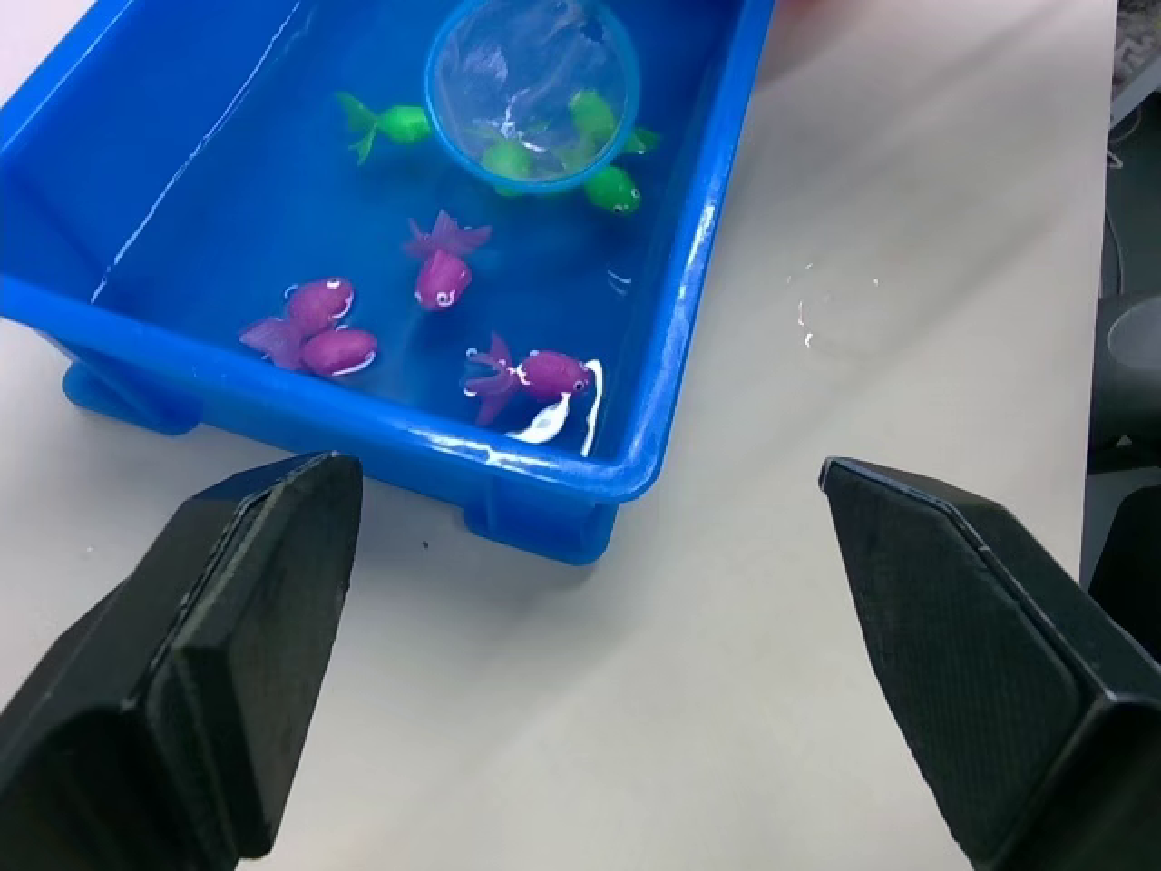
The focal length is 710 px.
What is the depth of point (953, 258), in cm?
29.2
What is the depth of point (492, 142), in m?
0.226
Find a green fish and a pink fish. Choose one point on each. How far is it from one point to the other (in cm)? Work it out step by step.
Green fish: pixel (405, 126), depth ≈ 24.1 cm
Pink fish: pixel (546, 372), depth ≈ 21.6 cm
Gap in the image plane ≈ 10.0 cm
Depth gap = 24.1 - 21.6 = 2.5 cm
Straight-line distance = √(gap in the image plane² + depth gap²) = √(10.0² + 2.5²) = 10.3 cm
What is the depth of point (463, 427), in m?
0.160
